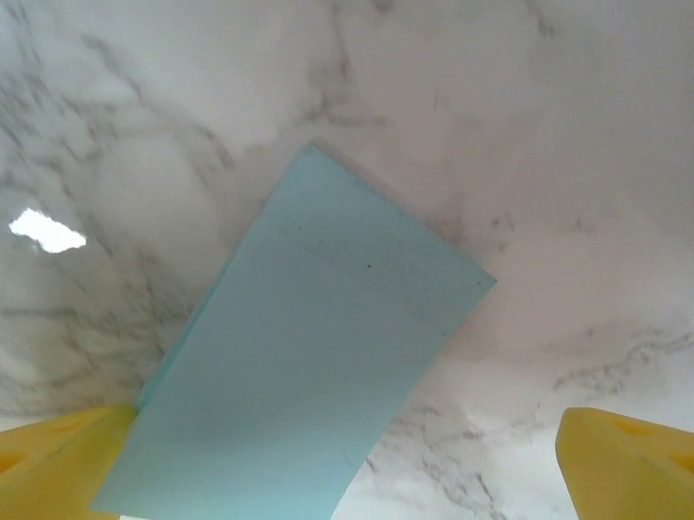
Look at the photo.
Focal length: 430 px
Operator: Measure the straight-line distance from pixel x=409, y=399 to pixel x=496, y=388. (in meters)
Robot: About 0.023 metres.
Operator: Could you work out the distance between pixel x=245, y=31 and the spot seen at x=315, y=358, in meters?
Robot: approx 0.065 metres
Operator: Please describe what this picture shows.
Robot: The picture shows a light-blue, paper-like rectangular item lying on a marble-patterned surface, with two yellow gripper fingers visible at the lower edges.
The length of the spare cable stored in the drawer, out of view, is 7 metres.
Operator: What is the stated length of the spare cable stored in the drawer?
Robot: 7 metres.
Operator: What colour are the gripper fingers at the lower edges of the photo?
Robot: The gripper fingers are yellow.
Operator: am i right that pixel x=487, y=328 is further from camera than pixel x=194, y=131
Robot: yes
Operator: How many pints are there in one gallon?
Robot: There are eight pints in one gallon.
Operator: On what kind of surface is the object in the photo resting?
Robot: A white, marble-patterned surface with grey veins.
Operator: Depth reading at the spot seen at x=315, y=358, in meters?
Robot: Depth: 0.092 metres.
